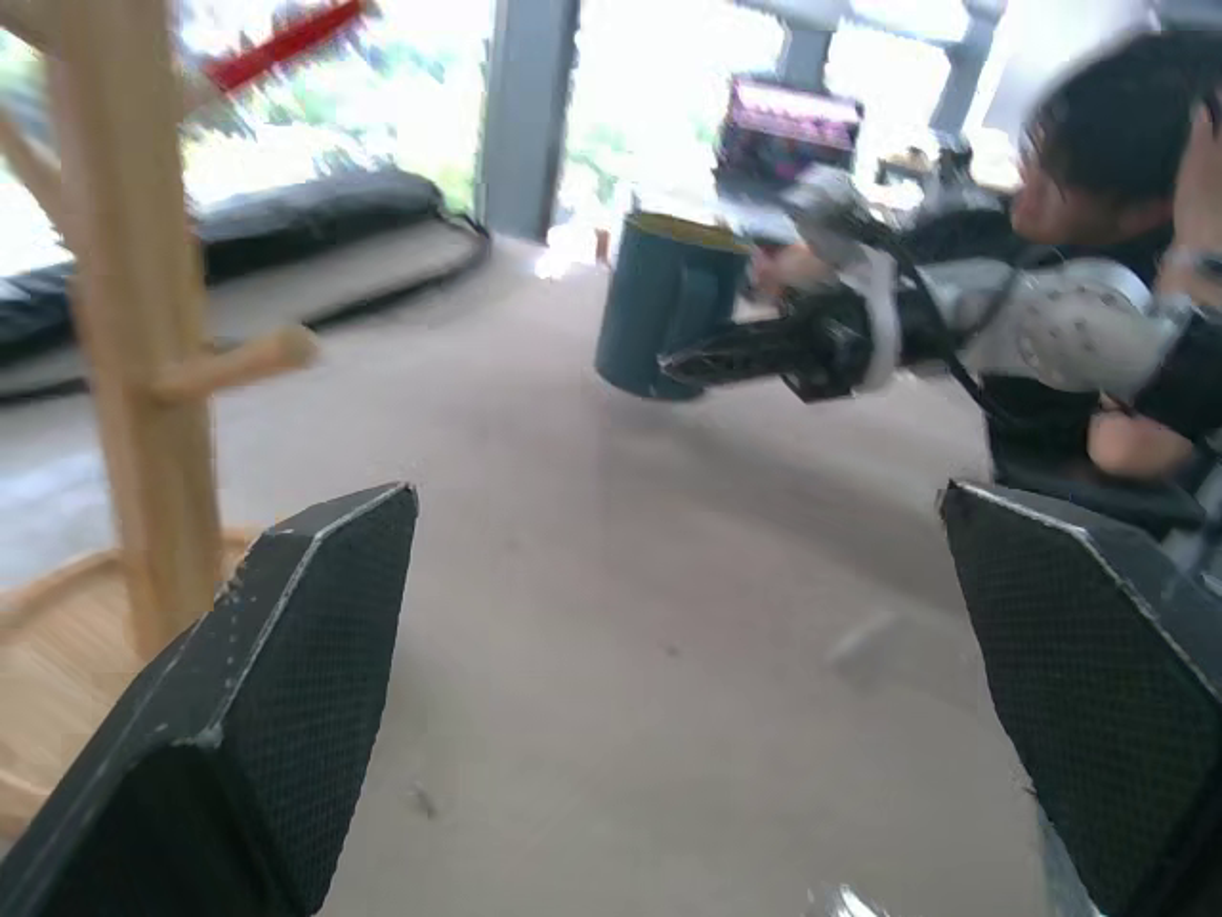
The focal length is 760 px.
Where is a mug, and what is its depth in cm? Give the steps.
Pixel: (659, 308)
Edges: (645, 396), (690, 222)
Size in pixels = sqrt((690 - 645)^2 + (396 - 222)^2) = 180 px
Actual size ≈ 10.6 cm
Distance = focal length * actual size / size in pixels = 760 * 10.6 / 180 = 44.8 cm
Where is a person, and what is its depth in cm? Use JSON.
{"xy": [1098, 169], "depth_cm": 84.8}
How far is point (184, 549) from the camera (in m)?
0.192
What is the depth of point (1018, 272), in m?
0.397
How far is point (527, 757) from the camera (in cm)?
22.6
